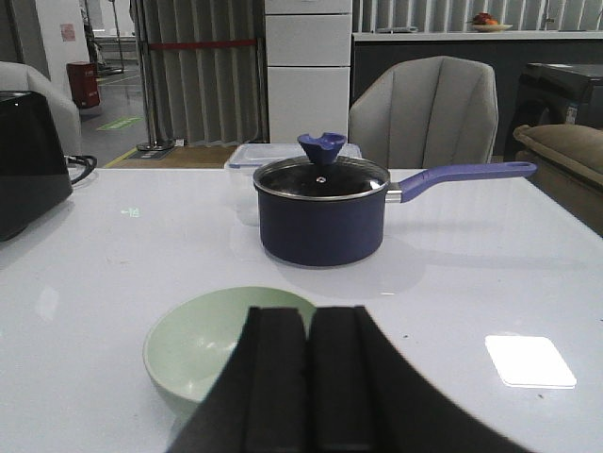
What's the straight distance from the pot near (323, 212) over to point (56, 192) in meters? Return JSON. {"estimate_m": 0.436}
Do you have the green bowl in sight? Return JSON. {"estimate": true}
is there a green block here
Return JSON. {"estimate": false}
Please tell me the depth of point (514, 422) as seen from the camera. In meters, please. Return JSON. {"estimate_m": 0.334}
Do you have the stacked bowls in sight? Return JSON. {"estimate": false}
